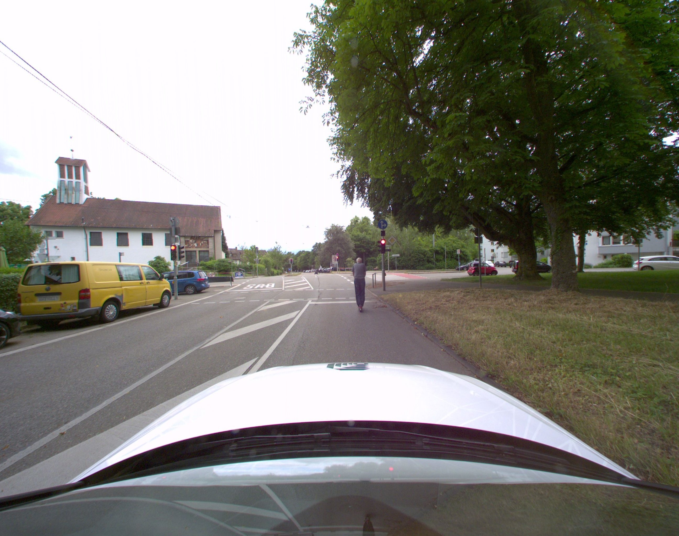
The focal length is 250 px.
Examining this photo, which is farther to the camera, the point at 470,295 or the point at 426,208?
the point at 426,208

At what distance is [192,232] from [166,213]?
7.40m

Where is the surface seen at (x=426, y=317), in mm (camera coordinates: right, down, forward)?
(2109, 1296, 6515)

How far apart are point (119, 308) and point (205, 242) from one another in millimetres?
41714

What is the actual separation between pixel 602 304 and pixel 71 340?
487 inches

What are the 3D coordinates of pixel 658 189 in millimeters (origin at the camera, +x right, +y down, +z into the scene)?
(14375, -3466, 11627)

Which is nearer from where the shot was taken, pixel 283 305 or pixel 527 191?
pixel 527 191

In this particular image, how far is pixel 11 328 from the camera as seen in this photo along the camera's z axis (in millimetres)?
5627

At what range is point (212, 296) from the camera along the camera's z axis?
15661 millimetres

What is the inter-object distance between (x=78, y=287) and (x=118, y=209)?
5022 centimetres

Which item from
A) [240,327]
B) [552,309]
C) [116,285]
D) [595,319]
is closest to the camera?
[595,319]

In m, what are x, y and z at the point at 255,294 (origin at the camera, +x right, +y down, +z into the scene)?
(-5.27, 1.68, 15.16)

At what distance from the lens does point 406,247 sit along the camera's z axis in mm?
45288

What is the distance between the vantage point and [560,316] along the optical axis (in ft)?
16.3

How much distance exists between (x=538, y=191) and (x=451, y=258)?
41.1m

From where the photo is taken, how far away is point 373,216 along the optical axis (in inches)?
830

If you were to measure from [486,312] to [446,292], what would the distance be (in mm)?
4389

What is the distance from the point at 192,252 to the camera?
45181mm

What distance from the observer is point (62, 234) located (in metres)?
41.9

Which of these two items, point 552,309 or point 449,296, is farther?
point 449,296

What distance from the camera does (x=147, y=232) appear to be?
142 feet

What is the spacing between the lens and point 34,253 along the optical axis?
14255 millimetres

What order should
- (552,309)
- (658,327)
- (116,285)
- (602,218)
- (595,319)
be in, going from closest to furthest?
1. (658,327)
2. (595,319)
3. (552,309)
4. (116,285)
5. (602,218)
